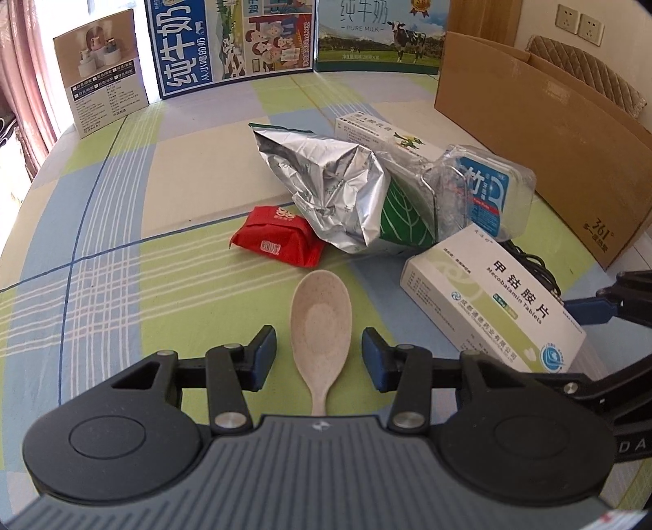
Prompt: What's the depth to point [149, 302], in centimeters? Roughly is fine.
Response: 18 cm

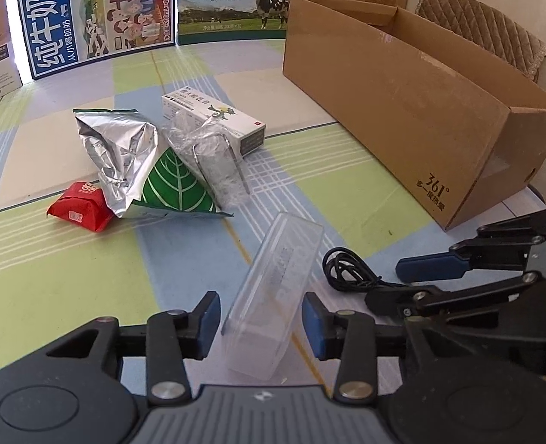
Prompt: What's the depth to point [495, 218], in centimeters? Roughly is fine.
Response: 29 cm

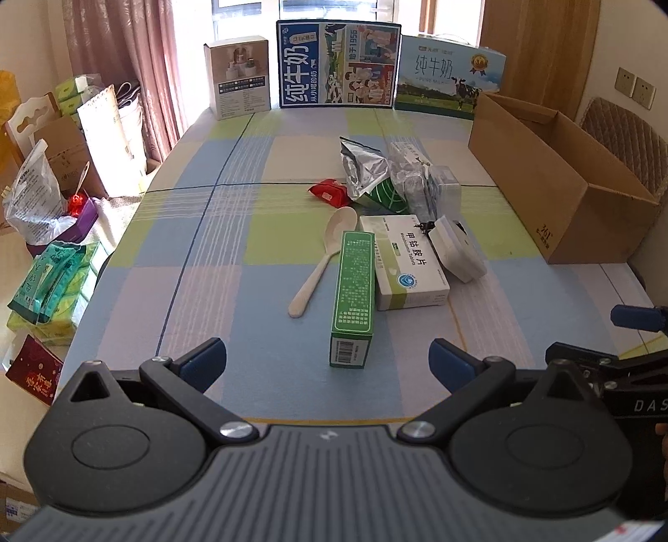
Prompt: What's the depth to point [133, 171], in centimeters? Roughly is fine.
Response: 128 cm

